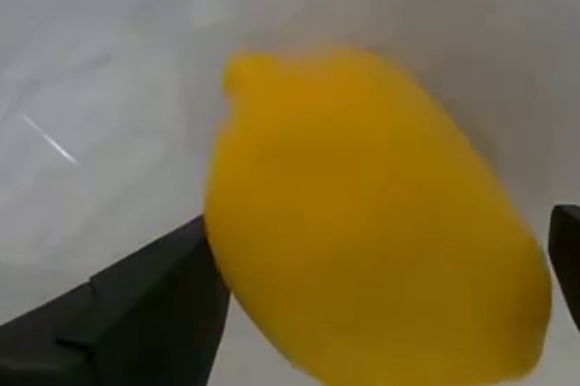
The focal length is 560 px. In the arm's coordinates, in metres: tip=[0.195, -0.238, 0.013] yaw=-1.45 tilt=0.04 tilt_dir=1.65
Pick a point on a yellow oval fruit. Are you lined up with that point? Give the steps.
Yellow oval fruit: at (367, 229)
Going straight down, the gripper lands at: (388, 237)
Offset right in the image ≈ -0.004 m
Offset up in the image ≈ 0.015 m
Image right, in the arm's axes = (cos(yaw), sin(yaw)) = (cos(-1.45), sin(-1.45)) = (0.121, -0.993)
Image up, in the arm's axes = (-sin(yaw), cos(yaw)) = (0.993, 0.121)
Move = offset right · image right + offset up · image up = -0.004 · (0.121, -0.993) + 0.015 · (0.993, 0.121) = (0.014, 0.006) m
Goal = tip + move = (0.195, -0.238) + (0.014, 0.006) = (0.209, -0.232) m
Length of the move = √(0.014² + 0.006²) = 0.015 m
Lined up (within 0.02 m)? 0.015 < 0.02, so yes
